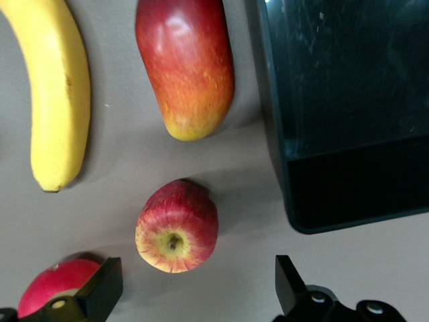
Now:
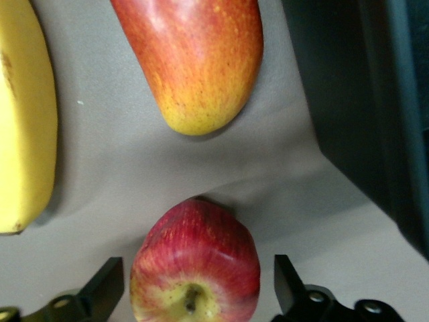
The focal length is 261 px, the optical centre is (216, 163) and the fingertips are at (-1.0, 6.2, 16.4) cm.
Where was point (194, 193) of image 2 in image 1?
[181, 176]
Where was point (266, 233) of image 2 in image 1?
[228, 208]
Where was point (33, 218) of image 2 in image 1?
[68, 182]
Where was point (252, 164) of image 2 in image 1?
[222, 161]
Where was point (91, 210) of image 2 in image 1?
[107, 181]
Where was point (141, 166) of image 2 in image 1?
[146, 154]
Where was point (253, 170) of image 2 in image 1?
[222, 165]
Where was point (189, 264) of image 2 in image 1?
[174, 220]
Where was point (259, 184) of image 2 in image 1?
[226, 175]
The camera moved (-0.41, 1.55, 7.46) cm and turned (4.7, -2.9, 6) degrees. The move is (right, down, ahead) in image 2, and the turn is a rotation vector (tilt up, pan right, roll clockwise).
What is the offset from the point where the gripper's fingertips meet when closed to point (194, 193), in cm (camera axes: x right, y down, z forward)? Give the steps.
In image 1: (181, 176)
Lens distortion: small
With the camera's turn undone = (181, 176) rotated by (-4.7, 2.9, -6) degrees = (197, 200)
Disparity in y = 200 - 193 = 7 px, too small to triangulate
Depth by eye: about 17.1 cm
Right of the camera = (x - centre x) * depth / focal length = (194 - 216) * 17.1 / 261 = -1.4 cm
Down from the camera = (y - centre y) * depth / focal length = (193 - 163) * 17.1 / 261 = 2.0 cm
From the fingertips = (right, down, depth) - fingertips = (-1.4, 2.0, 17.1) - (-1.0, 6.2, 16.4) = (-0.4, -4.2, 0.7) cm
Between the fingers? no
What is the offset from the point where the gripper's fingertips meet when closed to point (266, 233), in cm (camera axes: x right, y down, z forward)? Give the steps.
In image 1: (228, 208)
Lens distortion: small
With the camera's turn undone = (228, 208) rotated by (-4.7, 2.9, -6) degrees = (247, 228)
Disparity in x = 247 - 266 = -19 px
Pixels from centre = 247 - 216 = 31 px
Depth = (focal length * move right - pixels from centre * move ahead) / disparity = (261 * (-0.41) - 31 * 7.46) / (-19) = (-107.01 - 231.26) / (-19) = -338.27 / (-19) = 17.8 cm
Right of the camera = (x - centre x) * depth / focal length = (266 - 216) * 17.8 / 261 = 3.4 cm
Down from the camera = (y - centre y) * depth / focal length = (233 - 163) * 17.8 / 261 = 4.8 cm
From the fingertips = (right, down, depth) - fingertips = (3.4, 4.8, 17.8) - (-1.0, 6.2, 16.4) = (4.4, -1.4, 1.4) cm
Between the fingers? no
